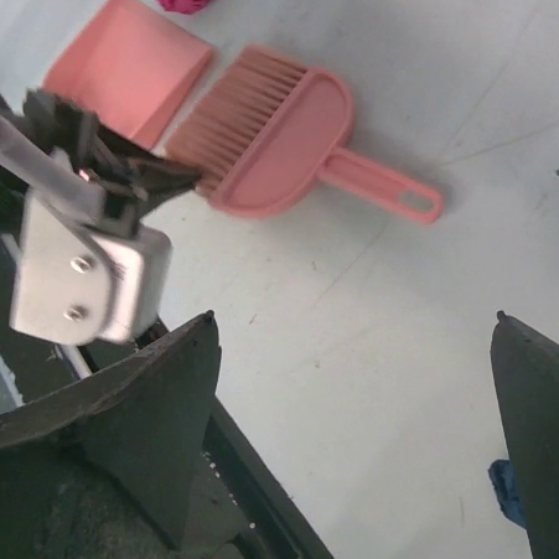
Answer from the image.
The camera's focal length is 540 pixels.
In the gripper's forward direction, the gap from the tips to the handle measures 18 centimetres.
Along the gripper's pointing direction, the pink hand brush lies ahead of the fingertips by 21 centimetres.
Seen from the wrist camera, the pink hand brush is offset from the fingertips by 6 centimetres to the left.
